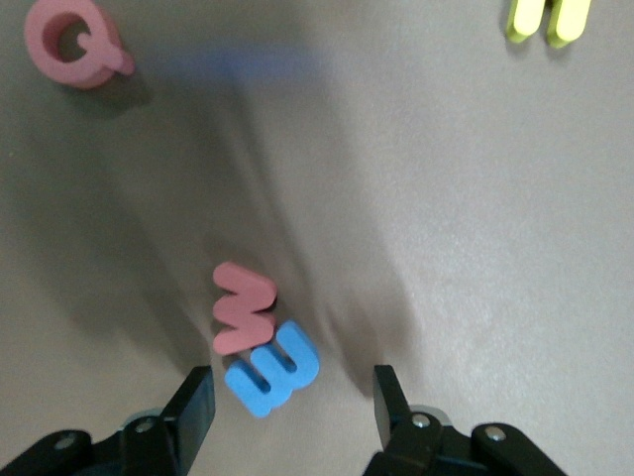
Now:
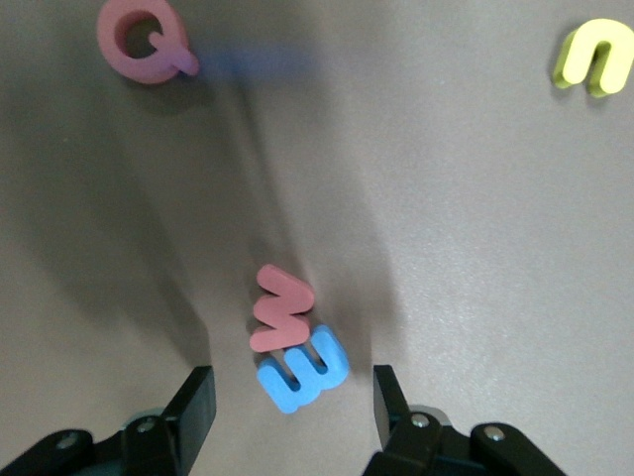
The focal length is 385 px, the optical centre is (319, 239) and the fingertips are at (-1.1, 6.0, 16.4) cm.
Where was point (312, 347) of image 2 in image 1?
[278, 345]
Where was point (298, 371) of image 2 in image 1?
[266, 371]
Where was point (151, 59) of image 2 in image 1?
[82, 61]
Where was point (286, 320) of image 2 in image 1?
[248, 319]
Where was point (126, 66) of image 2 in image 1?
[58, 72]
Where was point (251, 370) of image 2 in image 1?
[222, 373]
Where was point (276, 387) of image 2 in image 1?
[246, 389]
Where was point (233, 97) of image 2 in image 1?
[176, 92]
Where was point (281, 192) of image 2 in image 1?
[242, 189]
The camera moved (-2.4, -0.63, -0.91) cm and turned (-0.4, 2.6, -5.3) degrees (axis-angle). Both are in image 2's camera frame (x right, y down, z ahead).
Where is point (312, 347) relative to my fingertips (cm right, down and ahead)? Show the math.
In image 1: (278, 345)
Lens distortion: small
Corrected for the turn = (278, 345) rotated by (0.4, -2.6, 5.3) degrees = (251, 338)
Disparity in x = 251 - 312 = -61 px
Pixels from centre = 251 - 319 = -68 px
Depth = (focal length * move right - pixels from centre * move ahead) / disparity = (385 * (-2.4) - (-68) * (-0.91)) / (-61) = (-924 - 61.88) / (-61) = -985.88 / (-61) = 16.2 cm
Right of the camera = (x - centre x) * depth / focal length = (312 - 319) * 16.2 / 385 = -0.3 cm
Down from the camera = (y - centre y) * depth / focal length = (347 - 239) * 16.2 / 385 = 4.5 cm
From the fingertips = (right, down, depth) - fingertips = (-0.3, 4.5, 16.2) - (-1.1, 6.0, 16.4) = (0.8, -1.5, -0.2) cm
Between the fingers? maybe
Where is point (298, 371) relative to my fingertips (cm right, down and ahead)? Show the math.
In image 1: (266, 371)
Lens distortion: small
Corrected for the turn = (266, 371) rotated by (0.4, -2.6, 5.3) degrees = (236, 363)
Disparity in x = 236 - 298 = -62 px
Pixels from centre = 236 - 319 = -83 px
Depth = (focal length * move right - pixels from centre * move ahead) / disparity = (385 * (-2.4) - (-83) * (-0.91)) / (-62) = (-924 - 75.53) / (-62) = -999.53 / (-62) = 16.1 cm
Right of the camera = (x - centre x) * depth / focal length = (298 - 319) * 16.1 / 385 = -0.9 cm
Down from the camera = (y - centre y) * depth / focal length = (371 - 239) * 16.1 / 385 = 5.5 cm
From the fingertips = (right, down, depth) - fingertips = (-0.9, 5.5, 16.1) - (-1.1, 6.0, 16.4) = (0.2, -0.5, -0.3) cm
Between the fingers? yes
